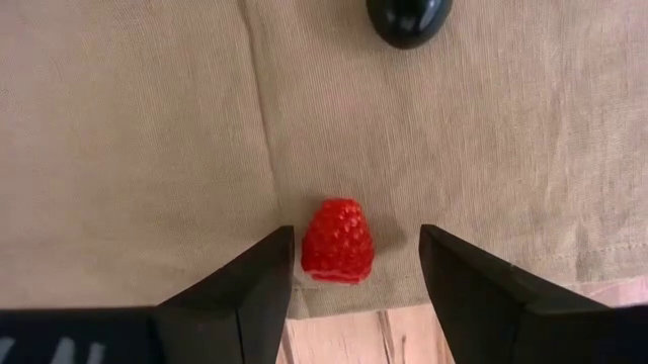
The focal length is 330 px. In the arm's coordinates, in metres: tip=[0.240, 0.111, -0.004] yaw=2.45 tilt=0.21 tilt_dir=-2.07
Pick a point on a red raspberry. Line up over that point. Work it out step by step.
Red raspberry: pixel (339, 241)
Spot straight below the gripper: (362, 238)
Error right in the image ≈ -0.008 m
Error up in the image ≈ 0.001 m
Image right, in the arm's axes = (cos(yaw), sin(yaw)) = (cos(2.45), sin(2.45)) = (-0.770, 0.638)
Image up, in the arm's axes = (-sin(yaw), cos(yaw)) = (-0.638, -0.770)
Move = error right · image right + error up · image up = -0.008 · (-0.770, 0.638) + 0.001 · (-0.638, -0.770) = (0.006, -0.006) m
Target = tip + move = (0.240, 0.111) + (0.006, -0.006) = (0.246, 0.105) m
Length of the move = √(0.006² + (-0.006)²) = 0.008 m
Lined up before moving (within 0.02 m)? 0.008 < 0.02, so yes
